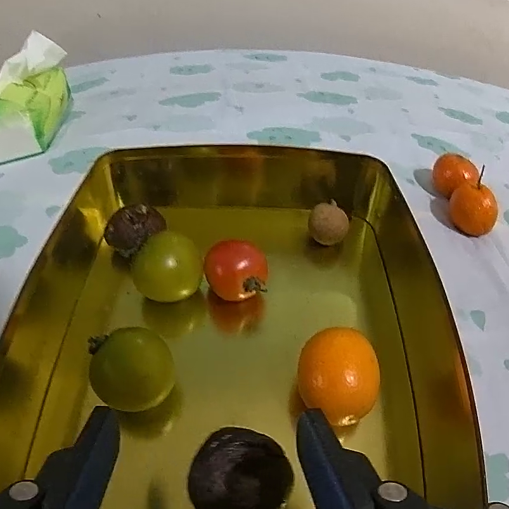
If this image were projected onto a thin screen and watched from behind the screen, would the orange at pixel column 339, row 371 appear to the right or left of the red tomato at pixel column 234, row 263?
left
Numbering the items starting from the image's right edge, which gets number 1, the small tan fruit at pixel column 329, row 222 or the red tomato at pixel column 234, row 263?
the small tan fruit
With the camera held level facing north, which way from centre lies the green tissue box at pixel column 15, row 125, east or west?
west
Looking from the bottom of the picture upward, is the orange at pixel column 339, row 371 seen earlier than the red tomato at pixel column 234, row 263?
yes
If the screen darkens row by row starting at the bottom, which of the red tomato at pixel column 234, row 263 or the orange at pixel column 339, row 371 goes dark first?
the orange
